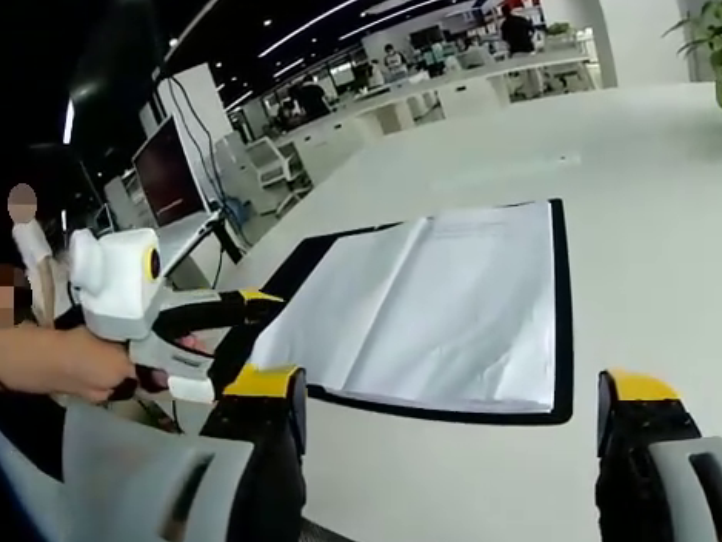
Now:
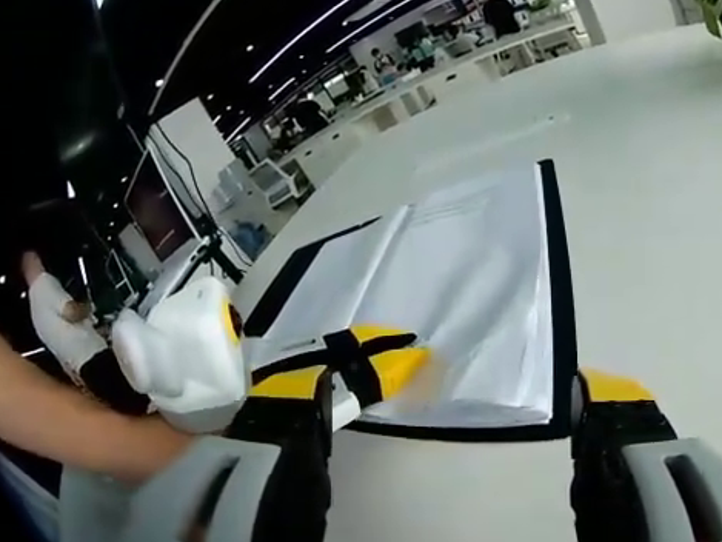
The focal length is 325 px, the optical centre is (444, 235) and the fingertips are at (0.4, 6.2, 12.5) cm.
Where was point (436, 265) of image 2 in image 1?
[453, 278]
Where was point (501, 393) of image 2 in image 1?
[510, 387]
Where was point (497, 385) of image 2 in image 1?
[507, 381]
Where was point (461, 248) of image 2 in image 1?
[476, 267]
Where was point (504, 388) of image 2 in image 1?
[513, 383]
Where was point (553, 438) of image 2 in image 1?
[553, 423]
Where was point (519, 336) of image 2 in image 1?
[527, 345]
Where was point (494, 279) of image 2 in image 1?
[506, 297]
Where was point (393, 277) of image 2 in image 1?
[413, 283]
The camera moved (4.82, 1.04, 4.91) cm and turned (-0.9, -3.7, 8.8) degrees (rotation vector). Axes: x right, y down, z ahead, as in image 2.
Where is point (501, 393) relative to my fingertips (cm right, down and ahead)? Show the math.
Same point in image 1: (510, 387)
Lens distortion: too large to triangulate
Depth: about 16.6 cm
Right of the camera: about 3.2 cm
Down from the camera: about 8.9 cm
From the fingertips = (right, down, depth) - fingertips = (3.2, 8.9, 16.6) - (0.4, 6.2, 12.5) = (2.8, 2.7, 4.1) cm
Between the fingers? no
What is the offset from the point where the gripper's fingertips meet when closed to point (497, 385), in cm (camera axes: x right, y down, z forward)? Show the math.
Same point in image 1: (507, 381)
Lens distortion: too large to triangulate
Depth: about 17.1 cm
Right of the camera: about 3.0 cm
Down from the camera: about 8.7 cm
From the fingertips = (right, down, depth) - fingertips = (3.0, 8.7, 17.1) - (0.4, 6.2, 12.5) = (2.6, 2.5, 4.6) cm
Between the fingers? no
